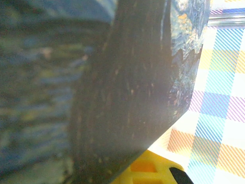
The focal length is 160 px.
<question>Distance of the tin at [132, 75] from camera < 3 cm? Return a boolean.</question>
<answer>False</answer>
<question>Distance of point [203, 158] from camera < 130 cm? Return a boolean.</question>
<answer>True</answer>
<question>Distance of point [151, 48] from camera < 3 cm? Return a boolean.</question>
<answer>False</answer>
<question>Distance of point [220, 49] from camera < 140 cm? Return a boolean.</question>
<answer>True</answer>
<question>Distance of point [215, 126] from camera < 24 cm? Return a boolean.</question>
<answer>False</answer>
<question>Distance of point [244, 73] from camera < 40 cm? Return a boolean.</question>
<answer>False</answer>
